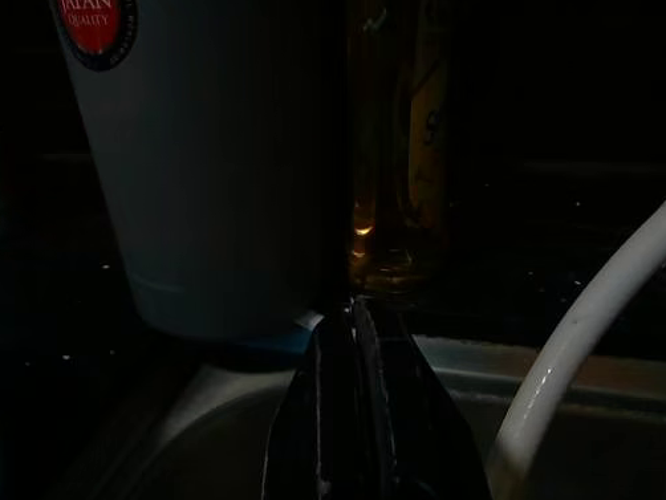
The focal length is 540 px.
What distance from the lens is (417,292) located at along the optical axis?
1.032 ft

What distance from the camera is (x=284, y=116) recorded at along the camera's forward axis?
0.237 m

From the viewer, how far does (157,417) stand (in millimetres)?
261

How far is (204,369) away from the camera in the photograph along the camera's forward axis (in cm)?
28.7

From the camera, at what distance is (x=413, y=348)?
0.086 metres

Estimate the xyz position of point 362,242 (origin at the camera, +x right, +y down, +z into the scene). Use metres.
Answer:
(0.016, -0.004, 0.299)

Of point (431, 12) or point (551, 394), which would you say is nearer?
point (551, 394)

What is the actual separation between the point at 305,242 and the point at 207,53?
0.359 feet

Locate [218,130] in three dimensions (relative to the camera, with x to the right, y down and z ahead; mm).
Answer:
(-49, -50, 225)

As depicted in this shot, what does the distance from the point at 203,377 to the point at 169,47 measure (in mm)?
167

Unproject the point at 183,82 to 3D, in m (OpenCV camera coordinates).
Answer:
(-0.060, -0.067, 0.212)

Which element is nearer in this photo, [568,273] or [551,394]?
[551,394]

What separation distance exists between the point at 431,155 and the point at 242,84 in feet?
0.361

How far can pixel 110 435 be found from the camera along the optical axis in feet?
0.793

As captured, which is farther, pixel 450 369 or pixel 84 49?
pixel 450 369

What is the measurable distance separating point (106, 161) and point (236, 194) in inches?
2.36

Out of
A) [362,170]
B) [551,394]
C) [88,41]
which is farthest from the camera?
[362,170]

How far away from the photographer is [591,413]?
0.271 metres

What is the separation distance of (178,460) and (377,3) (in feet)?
0.763

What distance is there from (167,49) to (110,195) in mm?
78

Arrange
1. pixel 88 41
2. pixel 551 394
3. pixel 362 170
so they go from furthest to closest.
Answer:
pixel 362 170 > pixel 88 41 > pixel 551 394

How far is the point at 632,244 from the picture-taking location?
4.27 inches

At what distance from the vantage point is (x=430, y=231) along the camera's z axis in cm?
30.4
